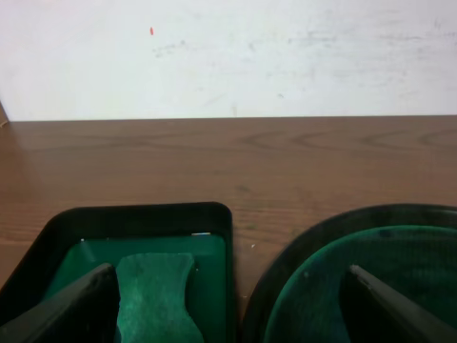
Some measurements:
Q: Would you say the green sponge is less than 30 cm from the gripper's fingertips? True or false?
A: true
